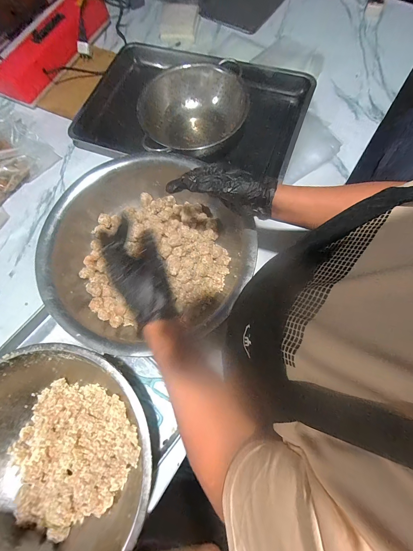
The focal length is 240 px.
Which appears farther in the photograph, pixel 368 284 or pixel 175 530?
pixel 175 530

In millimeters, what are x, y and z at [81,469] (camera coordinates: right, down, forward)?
(-215, 334, 420)

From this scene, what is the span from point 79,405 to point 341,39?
3.741 ft

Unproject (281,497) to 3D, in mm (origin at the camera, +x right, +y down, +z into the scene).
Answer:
(50, 147, 161)

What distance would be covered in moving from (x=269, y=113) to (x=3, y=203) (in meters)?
0.755

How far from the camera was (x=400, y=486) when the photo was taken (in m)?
0.108

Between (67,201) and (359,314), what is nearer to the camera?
(359,314)

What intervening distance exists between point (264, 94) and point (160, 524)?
1082 mm

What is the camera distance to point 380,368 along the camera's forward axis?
135 millimetres

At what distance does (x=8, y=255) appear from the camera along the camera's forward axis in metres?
0.603

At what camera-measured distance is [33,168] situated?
2.162ft

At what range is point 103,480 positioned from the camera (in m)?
0.422

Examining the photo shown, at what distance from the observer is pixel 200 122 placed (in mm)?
675

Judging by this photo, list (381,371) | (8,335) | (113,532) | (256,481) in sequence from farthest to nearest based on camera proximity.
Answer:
1. (8,335)
2. (113,532)
3. (256,481)
4. (381,371)

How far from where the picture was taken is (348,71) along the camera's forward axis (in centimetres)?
69.2

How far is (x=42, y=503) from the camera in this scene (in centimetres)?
42.3

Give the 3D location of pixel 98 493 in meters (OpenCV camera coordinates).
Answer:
(-0.184, 0.373, 0.416)

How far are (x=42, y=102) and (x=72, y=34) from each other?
0.732 feet

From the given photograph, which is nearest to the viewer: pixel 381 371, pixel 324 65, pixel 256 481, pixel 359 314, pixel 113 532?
pixel 381 371

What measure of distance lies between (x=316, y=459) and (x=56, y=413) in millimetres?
488

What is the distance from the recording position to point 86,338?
41.4 centimetres

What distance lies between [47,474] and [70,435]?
0.250 feet

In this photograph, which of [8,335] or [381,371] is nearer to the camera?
[381,371]
